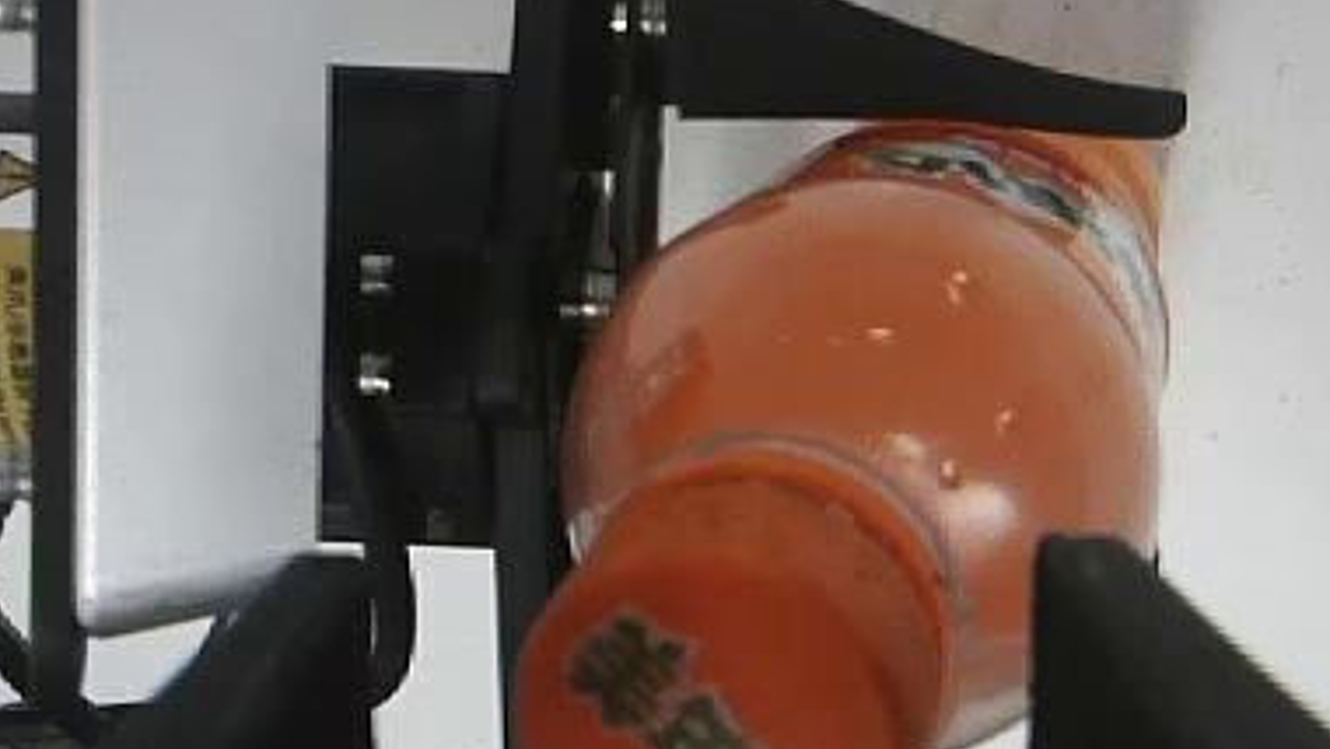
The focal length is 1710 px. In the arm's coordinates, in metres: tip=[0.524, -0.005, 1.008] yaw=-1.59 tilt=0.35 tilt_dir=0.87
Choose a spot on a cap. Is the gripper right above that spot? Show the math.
Cap: at (722, 729)
Spot straight below the gripper: (706, 670)
Gap right in the image ≈ 0.003 m
Gap up in the image ≈ 0.000 m
Image right, in the arm's axes = (cos(yaw), sin(yaw)) = (cos(-1.59), sin(-1.59)) = (-0.019, -1.000)
Image up, in the arm's axes = (-sin(yaw), cos(yaw)) = (1.000, -0.019)
Move = gap right × image right + gap up × image up = 0.003 × (-0.019, -1.000) + 0.000 × (1.000, -0.019) = (0.000, -0.003) m
Goal = tip + move = (0.524, -0.005) + (0.000, -0.003) = (0.524, -0.008) m
Length of the move = √(0.000² + (-0.003)²) = 0.003 m
Lined up (within 0.02 m)? 0.003 < 0.02, so yes
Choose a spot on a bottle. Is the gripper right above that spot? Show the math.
Bottle: at (939, 355)
Spot straight below the gripper: (706, 670)
Gap right in the image ≈ 0.012 m
Gap up in the image ≈ 0.016 m
Image right, in the arm's axes = (cos(yaw), sin(yaw)) = (cos(-1.59), sin(-1.59)) = (-0.019, -1.000)
Image up, in the arm's axes = (-sin(yaw), cos(yaw)) = (1.000, -0.019)
Move = gap right × image right + gap up × image up = 0.012 × (-0.019, -1.000) + 0.016 × (1.000, -0.019) = (0.016, -0.012) m
Goal = tip + move = (0.524, -0.005) + (0.016, -0.012) = (0.540, -0.017) m
Length of the move = √(0.016² + (-0.012)²) = 0.02000 m
Lined up (within 0.02 m)? 0.02000 ≥ 0.02, so no
